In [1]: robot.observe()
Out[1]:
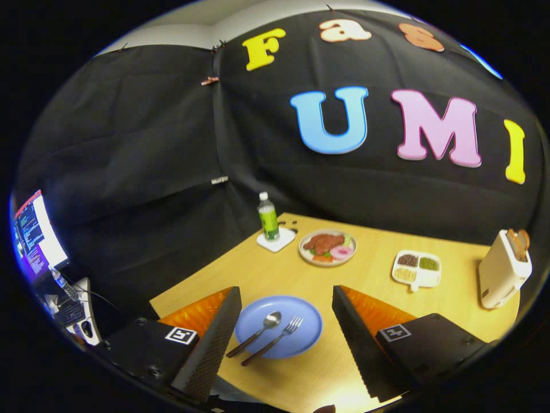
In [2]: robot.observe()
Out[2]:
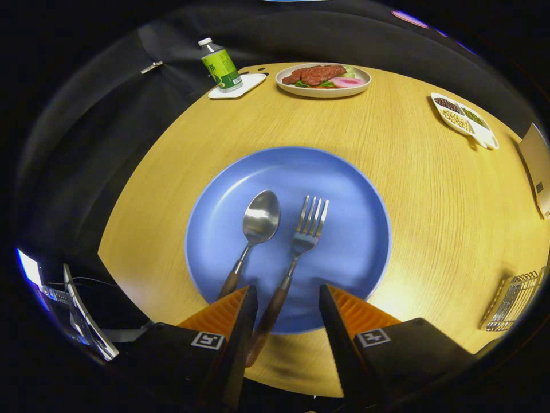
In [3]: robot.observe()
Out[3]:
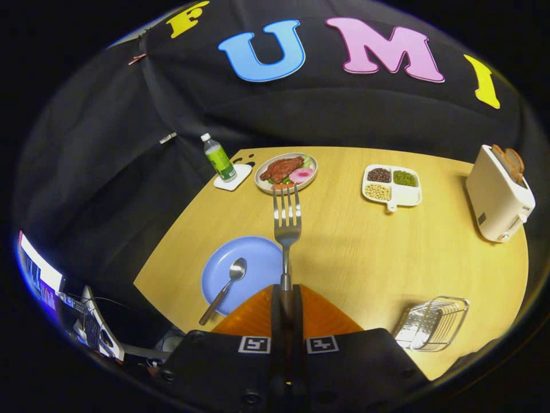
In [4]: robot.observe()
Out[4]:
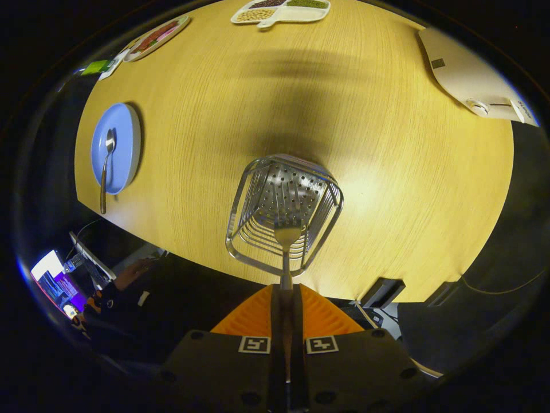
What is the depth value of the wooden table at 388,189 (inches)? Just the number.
7.8
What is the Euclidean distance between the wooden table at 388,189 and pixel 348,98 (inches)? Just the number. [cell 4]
5.3
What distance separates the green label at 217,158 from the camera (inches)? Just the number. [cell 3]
23.5
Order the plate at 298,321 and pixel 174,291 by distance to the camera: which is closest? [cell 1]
plate at 298,321
